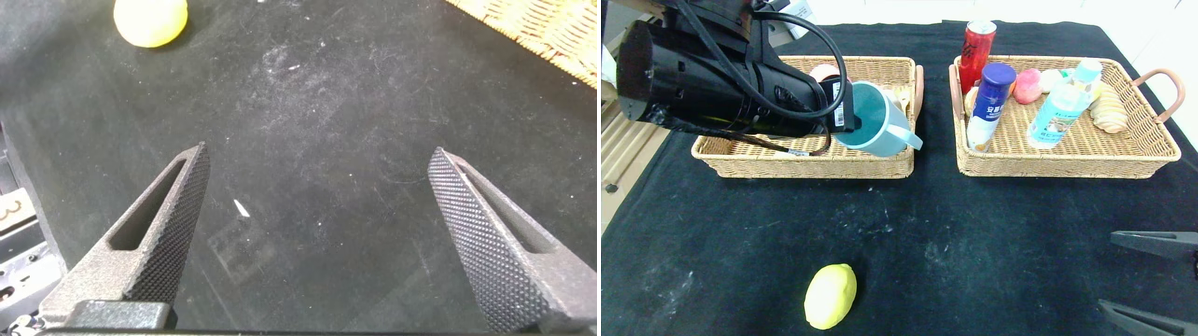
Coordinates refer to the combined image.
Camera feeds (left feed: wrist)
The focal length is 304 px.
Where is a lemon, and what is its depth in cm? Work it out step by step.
Location: (150, 22)
Edges: (116, 24), (186, 24)
Size in the image = 186 - 116 = 70 px
Real size ≈ 7.5 cm
Depth = focal length · real size / size in the image = 304 · 7.5 / 70 = 32.6 cm
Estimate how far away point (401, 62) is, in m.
0.275
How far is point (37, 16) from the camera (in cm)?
45.3
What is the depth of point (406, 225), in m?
0.238
